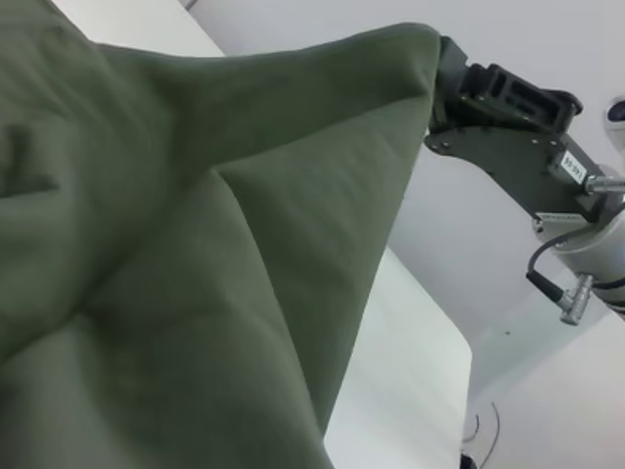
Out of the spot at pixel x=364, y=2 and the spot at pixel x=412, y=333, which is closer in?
That's the spot at pixel x=412, y=333.
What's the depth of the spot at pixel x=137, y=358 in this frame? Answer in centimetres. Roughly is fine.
Roughly 30cm from the viewpoint.
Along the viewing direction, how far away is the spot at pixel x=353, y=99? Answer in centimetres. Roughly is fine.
Approximately 51cm.
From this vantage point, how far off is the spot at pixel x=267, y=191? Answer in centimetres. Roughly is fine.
Around 40cm.
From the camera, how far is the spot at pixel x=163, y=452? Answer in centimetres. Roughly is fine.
27cm or so.
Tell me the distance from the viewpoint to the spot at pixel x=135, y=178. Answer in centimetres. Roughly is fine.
I'd estimate 45cm.
